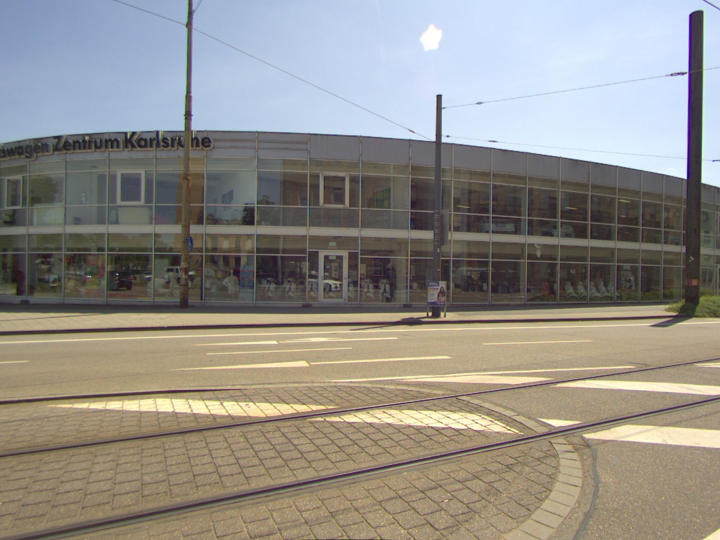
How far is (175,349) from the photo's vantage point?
339 inches

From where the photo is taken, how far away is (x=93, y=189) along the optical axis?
20.3 meters

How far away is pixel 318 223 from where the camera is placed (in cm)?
1895

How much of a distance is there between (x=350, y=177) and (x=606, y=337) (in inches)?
601

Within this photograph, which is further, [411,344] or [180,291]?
[180,291]

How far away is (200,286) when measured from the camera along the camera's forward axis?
18467 mm

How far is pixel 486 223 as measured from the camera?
2073 centimetres

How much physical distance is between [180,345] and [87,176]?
1507 centimetres

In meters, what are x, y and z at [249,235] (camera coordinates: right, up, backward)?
(-4.84, 1.46, -19.31)

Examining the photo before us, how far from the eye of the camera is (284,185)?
24118 millimetres

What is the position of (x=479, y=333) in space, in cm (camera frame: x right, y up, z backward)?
(314, -159, -1166)

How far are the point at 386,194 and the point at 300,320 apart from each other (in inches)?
360

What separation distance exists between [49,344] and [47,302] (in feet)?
38.6

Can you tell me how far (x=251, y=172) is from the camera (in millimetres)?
18901

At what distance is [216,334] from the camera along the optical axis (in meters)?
11.2

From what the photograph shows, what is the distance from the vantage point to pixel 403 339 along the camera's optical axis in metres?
10.6

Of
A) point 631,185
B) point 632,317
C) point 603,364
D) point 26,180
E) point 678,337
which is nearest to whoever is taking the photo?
point 603,364

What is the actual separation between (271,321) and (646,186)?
75.1 feet

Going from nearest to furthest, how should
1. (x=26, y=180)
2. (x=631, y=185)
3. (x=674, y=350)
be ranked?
(x=674, y=350) → (x=26, y=180) → (x=631, y=185)

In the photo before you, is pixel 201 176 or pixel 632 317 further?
pixel 201 176

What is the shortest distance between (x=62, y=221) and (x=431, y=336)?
1750cm

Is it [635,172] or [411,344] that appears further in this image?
[635,172]

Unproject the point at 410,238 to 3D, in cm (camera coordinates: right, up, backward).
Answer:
(230, 138, -2038)
